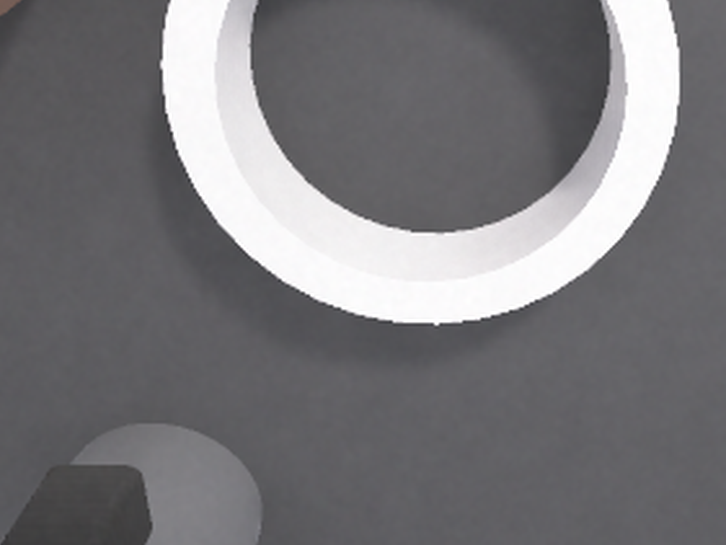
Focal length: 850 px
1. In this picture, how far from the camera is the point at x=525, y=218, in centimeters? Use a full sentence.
In camera coordinates, the point at x=525, y=218 has a depth of 18.2 centimeters.
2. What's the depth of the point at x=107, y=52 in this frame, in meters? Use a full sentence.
The z-distance from the camera to the point at x=107, y=52 is 0.185 meters.
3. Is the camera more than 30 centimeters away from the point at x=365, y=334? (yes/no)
No.
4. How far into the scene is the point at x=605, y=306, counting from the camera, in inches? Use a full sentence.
The point at x=605, y=306 sits 7.7 inches from the camera.
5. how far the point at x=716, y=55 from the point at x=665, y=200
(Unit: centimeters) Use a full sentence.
The estimated distance from the point at x=665, y=200 to the point at x=716, y=55 is 3.4 centimeters.
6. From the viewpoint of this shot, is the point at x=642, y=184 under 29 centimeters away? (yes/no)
Yes.
